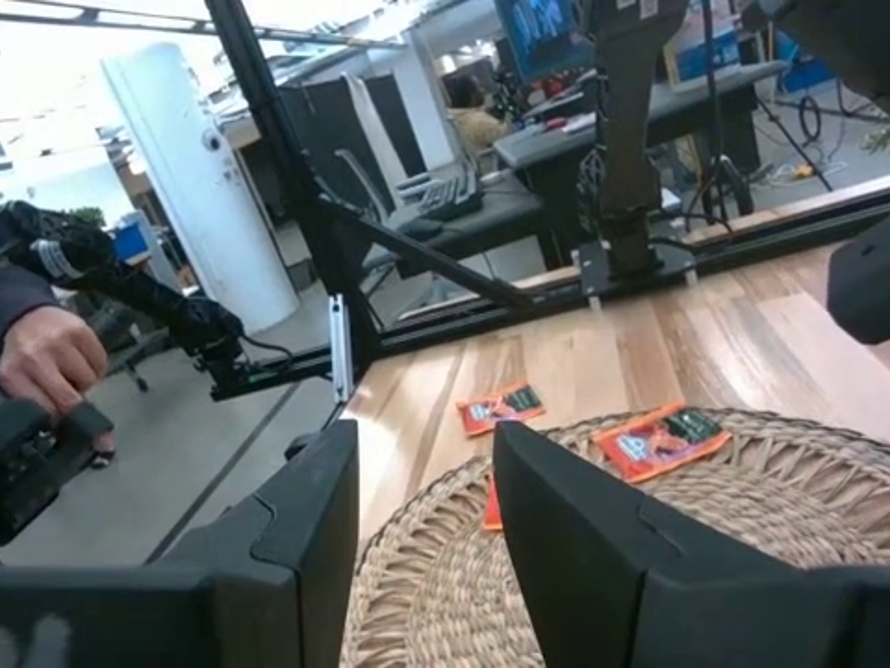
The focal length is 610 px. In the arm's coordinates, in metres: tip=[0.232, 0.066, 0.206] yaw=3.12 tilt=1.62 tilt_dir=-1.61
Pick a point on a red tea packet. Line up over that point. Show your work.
Red tea packet: at (670, 436)
Where the gripper would land: below the picture
Gap right in the picture ≈ 0.145 m
Gap up in the picture ≈ 0.289 m
Picture right, in the arm's axes = (cos(yaw), sin(yaw)) = (cos(3.12), sin(3.12)) = (-1.000, 0.022)
Picture up, in the arm's axes = (-sin(yaw), cos(yaw)) = (-0.022, -1.000)
Move = gap right · picture right + gap up · picture up = 0.145 · (-1.000, 0.022) + 0.289 · (-0.022, -1.000) = (-0.151, -0.286) m
Target = tip + move = (0.232, 0.066) + (-0.151, -0.286) = (0.081, -0.220) m
Distance to move = √((-0.151)² + (-0.286)²) = 0.323 m
Lined up to begin with (within 0.02 m)? 0.323 ≥ 0.02, so no
